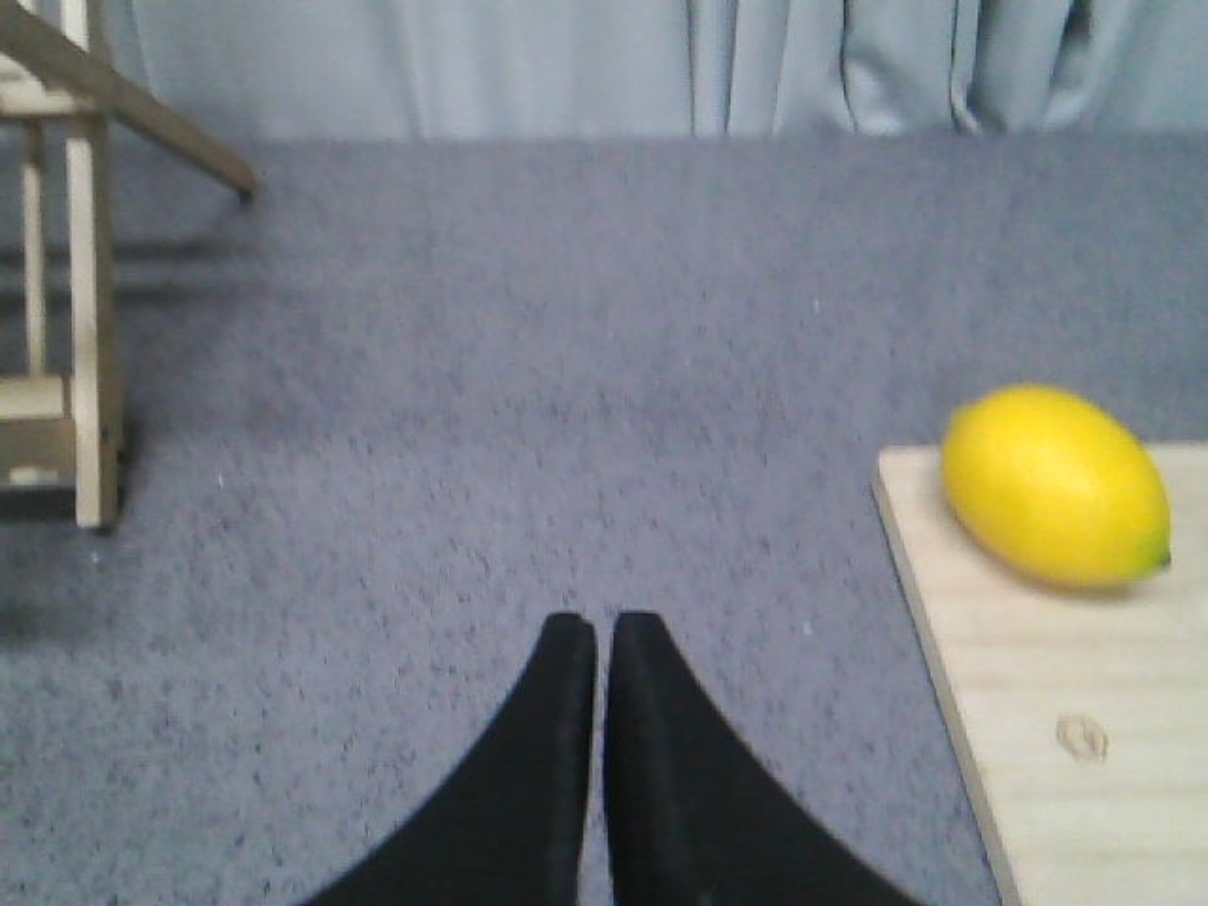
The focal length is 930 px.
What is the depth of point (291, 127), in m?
0.672
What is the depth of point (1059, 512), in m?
0.343
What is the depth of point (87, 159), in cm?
42.1
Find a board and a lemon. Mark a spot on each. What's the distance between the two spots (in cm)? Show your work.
Board: pixel (1071, 697), depth ≈ 34.0 cm
Lemon: pixel (1050, 482), depth ≈ 34.5 cm
Gap across the image ≈ 7.8 cm
Depth gap = 34.5 − 34.0 = 0.5 cm
Distance = √(gap across the image² + depth gap²) = √(7.8² + 0.5²) = 7.8 cm
